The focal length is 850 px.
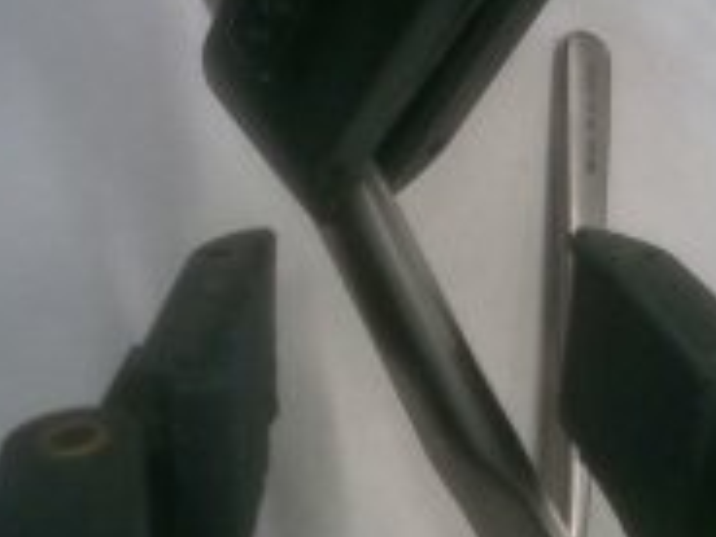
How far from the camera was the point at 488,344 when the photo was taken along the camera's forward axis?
160 millimetres

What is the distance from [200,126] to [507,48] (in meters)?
0.068

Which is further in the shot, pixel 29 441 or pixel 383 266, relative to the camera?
pixel 383 266

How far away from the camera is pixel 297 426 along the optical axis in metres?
0.139

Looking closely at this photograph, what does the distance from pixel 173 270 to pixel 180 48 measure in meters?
0.042

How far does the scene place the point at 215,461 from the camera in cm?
7.0

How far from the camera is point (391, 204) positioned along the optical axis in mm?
107

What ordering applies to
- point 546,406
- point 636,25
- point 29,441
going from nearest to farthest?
point 29,441 < point 546,406 < point 636,25

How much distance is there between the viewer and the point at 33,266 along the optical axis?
12.9cm

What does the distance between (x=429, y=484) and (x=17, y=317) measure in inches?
2.87

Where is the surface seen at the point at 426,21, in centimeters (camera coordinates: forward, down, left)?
(8.2, -2.4, -0.7)

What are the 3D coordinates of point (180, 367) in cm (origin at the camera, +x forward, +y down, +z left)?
(7.1, 0.8, 1.5)

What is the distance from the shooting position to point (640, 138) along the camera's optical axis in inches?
7.60

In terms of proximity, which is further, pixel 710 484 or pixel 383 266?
pixel 383 266

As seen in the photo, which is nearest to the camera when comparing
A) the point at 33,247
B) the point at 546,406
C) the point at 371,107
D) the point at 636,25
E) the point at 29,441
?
the point at 29,441

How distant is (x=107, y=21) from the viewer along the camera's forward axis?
0.478 ft

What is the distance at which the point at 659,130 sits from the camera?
19.7cm

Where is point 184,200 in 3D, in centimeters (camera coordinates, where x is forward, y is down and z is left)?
(14.2, -1.2, 2.9)

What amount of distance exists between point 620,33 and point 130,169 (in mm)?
124

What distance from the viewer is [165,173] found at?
0.467 feet

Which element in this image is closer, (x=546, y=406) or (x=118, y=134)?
(x=118, y=134)

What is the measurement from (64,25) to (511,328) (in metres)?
0.098

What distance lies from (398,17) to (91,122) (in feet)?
0.246
